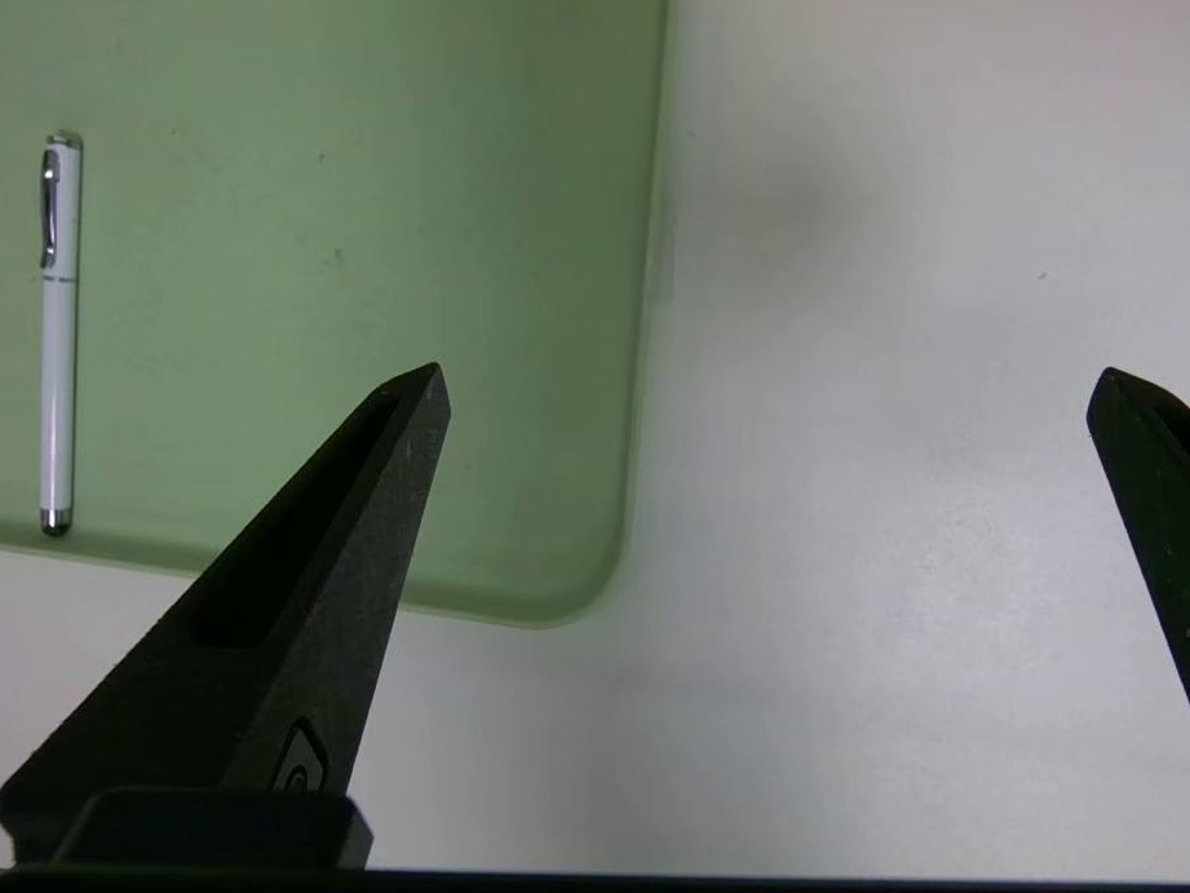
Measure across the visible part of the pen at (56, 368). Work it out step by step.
Actual span ≈ 14.0 cm
Endpoints: (52, 535), (62, 133)
Apparent span = √((62 - 52)² + (535 - 133)²) = 402 px
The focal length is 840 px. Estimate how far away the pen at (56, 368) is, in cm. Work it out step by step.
Depth = focal length × actual span / apparent span = 840 × 14.0 / 402 = 29.3 cm
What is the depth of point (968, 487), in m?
0.271
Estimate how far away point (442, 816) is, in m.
0.300
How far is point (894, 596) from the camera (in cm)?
27.7
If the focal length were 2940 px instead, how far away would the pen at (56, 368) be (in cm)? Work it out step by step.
Depth = focal length × actual span / apparent span = 2940 × 14.0 / 402 = 102.4 cm
